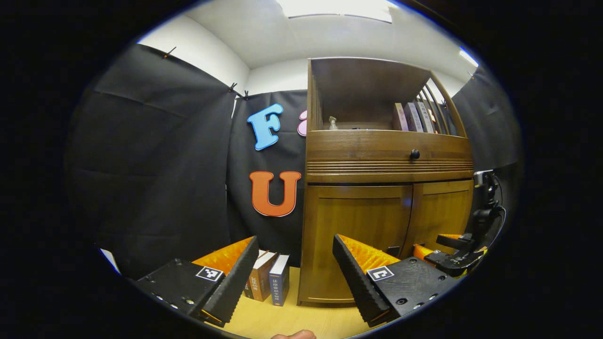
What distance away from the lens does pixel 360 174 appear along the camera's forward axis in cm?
32.5

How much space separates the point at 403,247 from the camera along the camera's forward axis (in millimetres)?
289

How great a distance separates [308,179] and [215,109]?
0.807 metres

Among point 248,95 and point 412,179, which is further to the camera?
point 248,95

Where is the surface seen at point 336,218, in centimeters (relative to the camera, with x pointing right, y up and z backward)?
(8.5, -12.7, -33.8)

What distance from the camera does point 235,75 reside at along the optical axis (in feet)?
4.819

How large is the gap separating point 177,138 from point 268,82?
1544 mm

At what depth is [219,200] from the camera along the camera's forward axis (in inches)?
29.35

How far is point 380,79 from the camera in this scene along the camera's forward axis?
1.716 feet

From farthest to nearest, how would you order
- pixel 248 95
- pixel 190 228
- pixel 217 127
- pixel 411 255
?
pixel 248 95, pixel 217 127, pixel 190 228, pixel 411 255

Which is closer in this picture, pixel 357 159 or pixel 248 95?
pixel 357 159

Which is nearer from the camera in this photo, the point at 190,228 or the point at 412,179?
the point at 412,179

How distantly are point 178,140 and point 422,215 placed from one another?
999mm

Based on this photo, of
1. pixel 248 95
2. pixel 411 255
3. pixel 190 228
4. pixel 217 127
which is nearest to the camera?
pixel 411 255

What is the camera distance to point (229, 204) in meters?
0.852

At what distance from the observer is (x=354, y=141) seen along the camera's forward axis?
342mm

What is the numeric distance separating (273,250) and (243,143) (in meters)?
0.806

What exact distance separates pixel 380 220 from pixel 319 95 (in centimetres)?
67.9

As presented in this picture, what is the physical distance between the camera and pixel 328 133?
0.363m

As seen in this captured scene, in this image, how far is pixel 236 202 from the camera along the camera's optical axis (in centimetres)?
84.9

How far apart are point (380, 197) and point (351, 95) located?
656 mm

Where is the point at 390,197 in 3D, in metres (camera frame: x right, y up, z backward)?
(0.214, -0.068, -0.309)

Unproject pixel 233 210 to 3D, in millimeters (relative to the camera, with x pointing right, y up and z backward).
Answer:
(-422, -280, -856)
